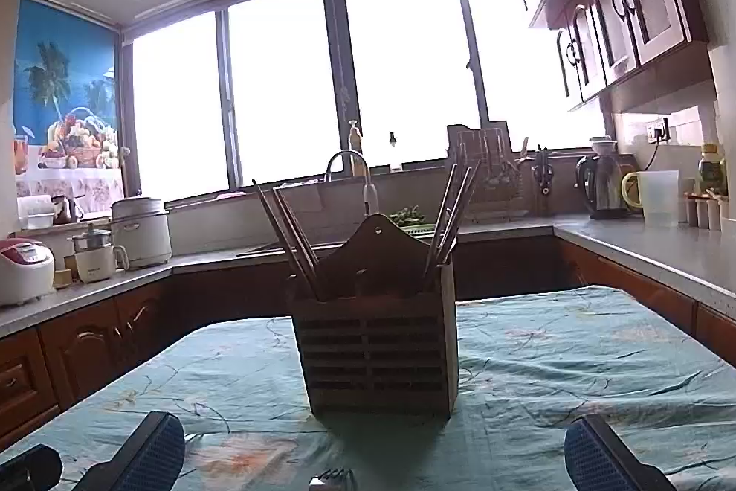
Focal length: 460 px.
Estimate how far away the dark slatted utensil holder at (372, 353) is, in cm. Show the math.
Physical span: about 14.8 cm
Opposite edges: (301, 361), (456, 338)
Span in the image = sqrt((456 - 301)^2 + (361 - 338)^2) = 157 px
Distance from the camera = focal length * physical span / span in the image = 460 * 14.8 / 157 = 43.4 cm
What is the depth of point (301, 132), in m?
2.224
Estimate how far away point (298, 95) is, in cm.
218.9
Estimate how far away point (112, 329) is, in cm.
130.3
